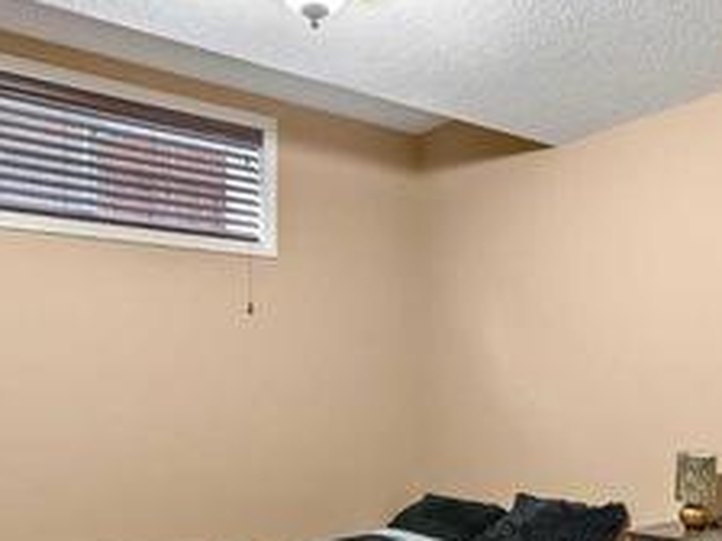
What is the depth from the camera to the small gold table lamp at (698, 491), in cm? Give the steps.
Opposite edges: (695, 451), (695, 531)
Physical span across the view ≈ 30.4 cm
Span in pixels = 531 − 451 = 80 px
Focal length ≈ 830 px
Depth = focal length × physical span ÷ span in pixels = 830 × 30.4 ÷ 80 = 315.4 cm
